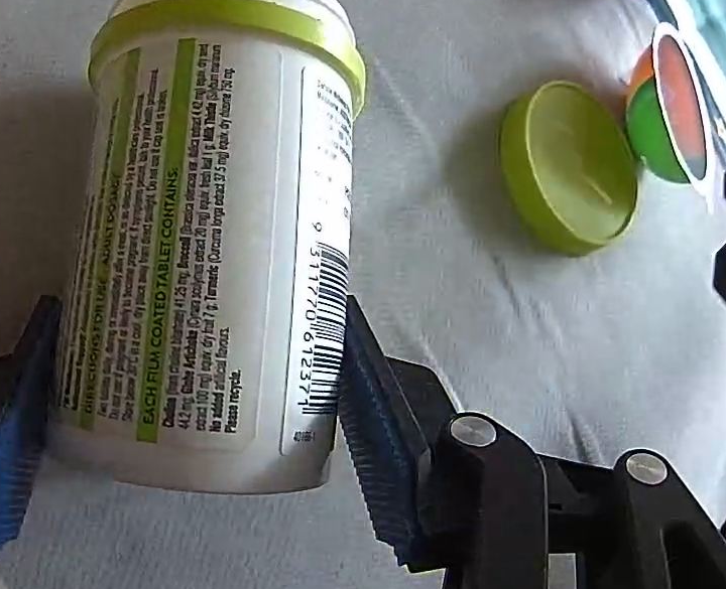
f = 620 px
the white green-labelled plastic bottle @ (211, 250) distance from lens (m) = 0.087
farther object (the point at (652, 261) | the point at (394, 156)) = point at (652, 261)
the point at (46, 558) depth estimate (m) = 0.110
the point at (129, 398) vs the point at (631, 107) nearer = point at (129, 398)
